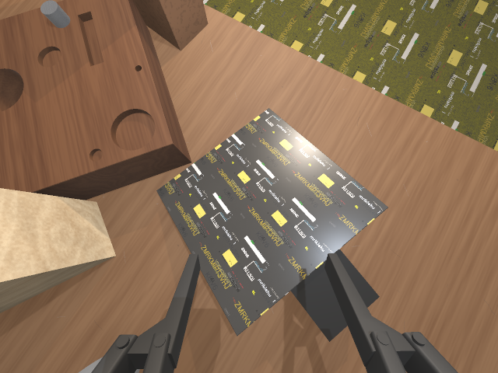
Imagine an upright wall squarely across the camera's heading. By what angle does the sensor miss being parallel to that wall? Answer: 79 deg
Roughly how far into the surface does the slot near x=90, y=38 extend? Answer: 0.3 inches
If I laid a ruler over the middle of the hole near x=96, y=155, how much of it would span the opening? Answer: 0.5 inches
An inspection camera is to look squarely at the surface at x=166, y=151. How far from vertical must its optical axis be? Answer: 90 deg
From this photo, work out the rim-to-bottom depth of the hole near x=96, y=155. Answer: 0.2 inches
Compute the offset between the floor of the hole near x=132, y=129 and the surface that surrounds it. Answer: 0.3 inches
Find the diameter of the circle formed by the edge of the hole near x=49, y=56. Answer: 1.0 inches
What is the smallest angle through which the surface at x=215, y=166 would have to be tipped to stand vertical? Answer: 73 deg
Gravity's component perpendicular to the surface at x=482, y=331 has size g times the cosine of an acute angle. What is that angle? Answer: 0 deg
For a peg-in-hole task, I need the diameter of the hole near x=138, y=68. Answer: 0.3 inches
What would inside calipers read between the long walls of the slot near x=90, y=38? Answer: 0.6 inches
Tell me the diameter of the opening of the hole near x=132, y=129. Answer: 1.8 inches
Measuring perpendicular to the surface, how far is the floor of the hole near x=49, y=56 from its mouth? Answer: 0.2 inches
